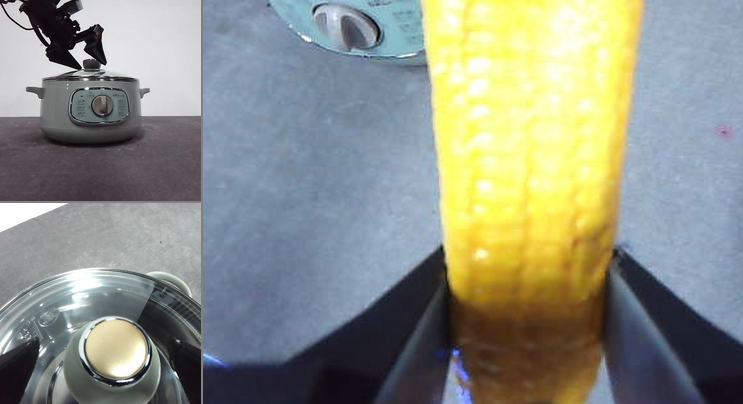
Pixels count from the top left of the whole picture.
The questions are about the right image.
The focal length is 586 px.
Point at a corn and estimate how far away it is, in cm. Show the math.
Position in the image: (530, 54)
Opposite edges: (435, 140), (626, 140)
Span in the image = 626 - 435 = 191 px
Actual span ≈ 3.2 cm
Distance = focal length · actual span / span in the image = 586 · 3.2 / 191 = 9.8 cm
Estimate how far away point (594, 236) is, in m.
0.102
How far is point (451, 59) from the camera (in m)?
0.092
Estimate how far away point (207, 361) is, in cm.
38.4
